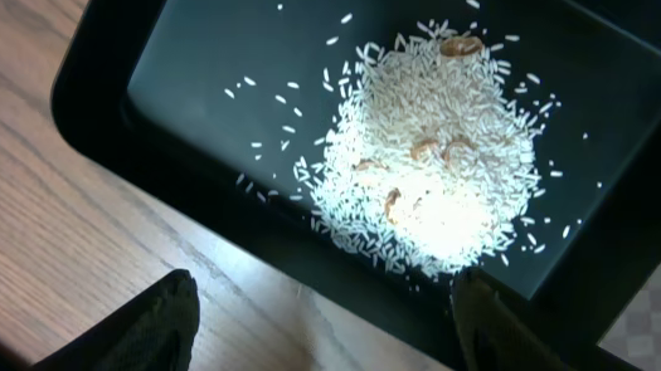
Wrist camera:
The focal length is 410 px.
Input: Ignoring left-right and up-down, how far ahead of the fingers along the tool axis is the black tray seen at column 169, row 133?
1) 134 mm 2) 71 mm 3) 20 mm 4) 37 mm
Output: 1
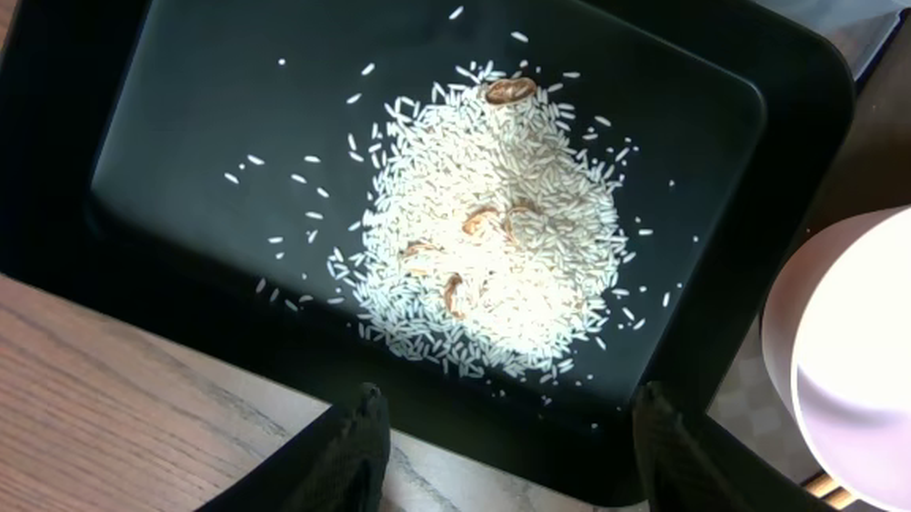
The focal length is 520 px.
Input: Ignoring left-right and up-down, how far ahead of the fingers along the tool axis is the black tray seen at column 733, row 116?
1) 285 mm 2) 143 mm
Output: 2
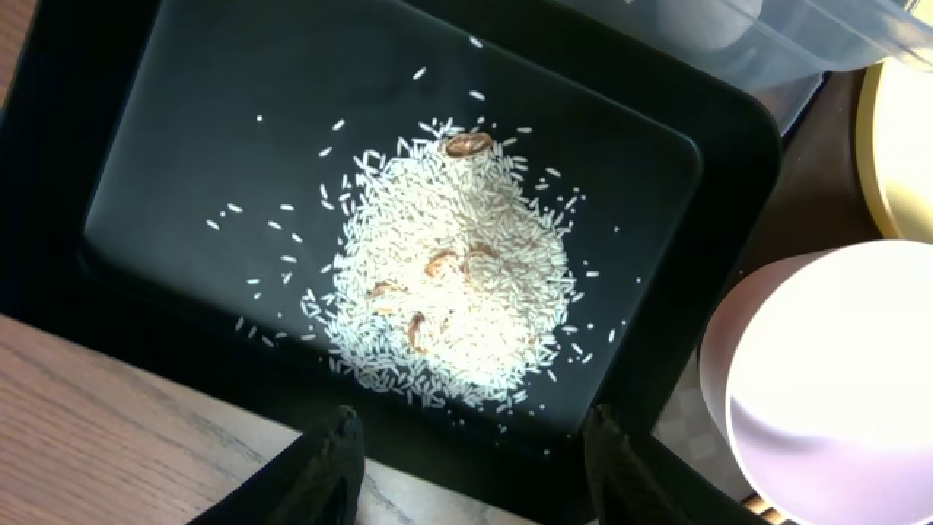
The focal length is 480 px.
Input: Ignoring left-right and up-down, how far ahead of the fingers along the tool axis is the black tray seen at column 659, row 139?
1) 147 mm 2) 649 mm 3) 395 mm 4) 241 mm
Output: 1
